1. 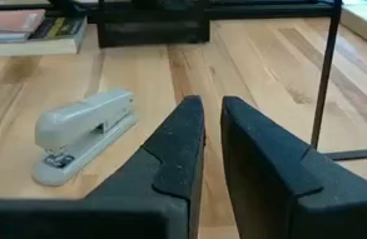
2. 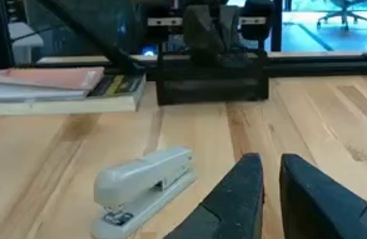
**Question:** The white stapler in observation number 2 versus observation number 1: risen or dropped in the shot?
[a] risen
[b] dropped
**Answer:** b

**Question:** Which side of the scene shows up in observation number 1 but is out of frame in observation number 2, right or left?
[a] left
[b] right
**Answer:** b

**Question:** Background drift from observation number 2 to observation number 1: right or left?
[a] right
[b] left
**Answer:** b

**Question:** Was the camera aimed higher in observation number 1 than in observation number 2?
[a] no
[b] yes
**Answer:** a

